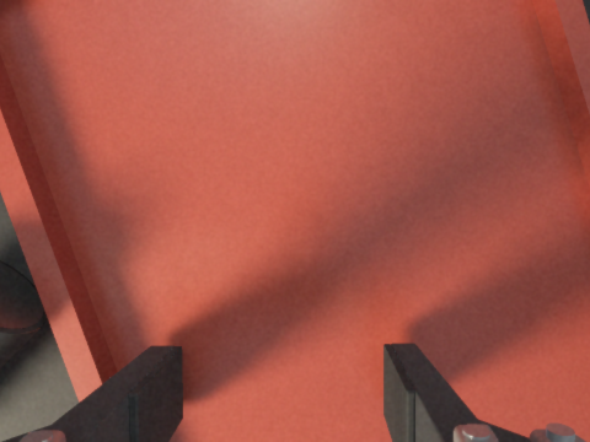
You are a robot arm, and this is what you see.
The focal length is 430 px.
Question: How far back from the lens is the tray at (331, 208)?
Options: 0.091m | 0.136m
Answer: 0.136m

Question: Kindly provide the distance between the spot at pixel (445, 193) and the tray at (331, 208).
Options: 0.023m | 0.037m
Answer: 0.037m

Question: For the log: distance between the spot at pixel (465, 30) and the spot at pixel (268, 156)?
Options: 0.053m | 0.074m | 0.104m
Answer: 0.074m

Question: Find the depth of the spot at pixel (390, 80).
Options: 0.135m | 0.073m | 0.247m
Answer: 0.135m

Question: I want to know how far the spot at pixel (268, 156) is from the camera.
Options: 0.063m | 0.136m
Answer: 0.136m

